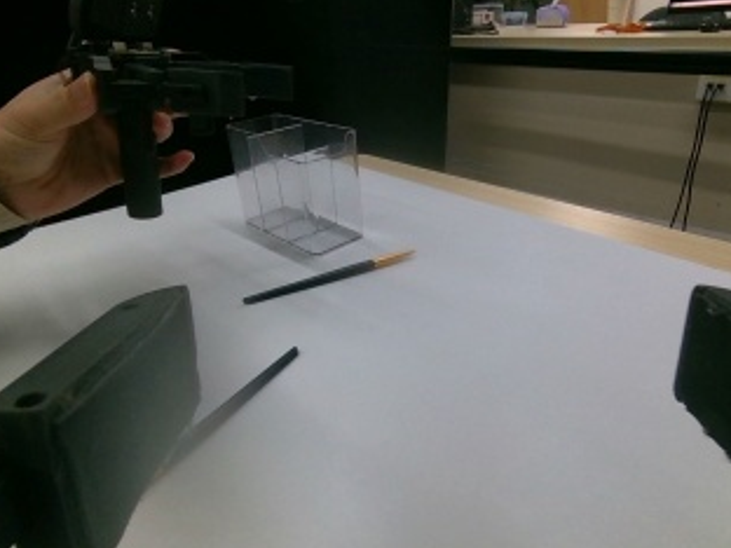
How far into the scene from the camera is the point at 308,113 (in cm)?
108.1

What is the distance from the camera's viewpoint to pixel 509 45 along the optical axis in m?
1.405

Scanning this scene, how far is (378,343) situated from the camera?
333mm

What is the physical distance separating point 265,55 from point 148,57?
704mm

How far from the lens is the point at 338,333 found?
34.6 centimetres

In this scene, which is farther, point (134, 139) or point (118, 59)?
point (134, 139)

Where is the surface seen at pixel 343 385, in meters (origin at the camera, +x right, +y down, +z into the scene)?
(-0.013, 0.065, 0.299)

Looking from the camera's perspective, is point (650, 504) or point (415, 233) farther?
point (415, 233)

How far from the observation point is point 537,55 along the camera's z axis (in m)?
1.293

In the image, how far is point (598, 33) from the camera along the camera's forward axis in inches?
55.88

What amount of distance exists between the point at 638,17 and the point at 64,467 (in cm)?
213.4

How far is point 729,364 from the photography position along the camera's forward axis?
0.069 meters

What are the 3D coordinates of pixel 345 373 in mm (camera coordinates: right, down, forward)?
(-12, 60, 309)

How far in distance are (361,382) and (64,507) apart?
24.4 centimetres

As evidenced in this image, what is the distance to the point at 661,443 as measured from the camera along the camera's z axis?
238 millimetres

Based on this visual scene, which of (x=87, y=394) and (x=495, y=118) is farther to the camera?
(x=495, y=118)

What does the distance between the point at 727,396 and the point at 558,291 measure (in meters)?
0.312

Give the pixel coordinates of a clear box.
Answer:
[296,183]
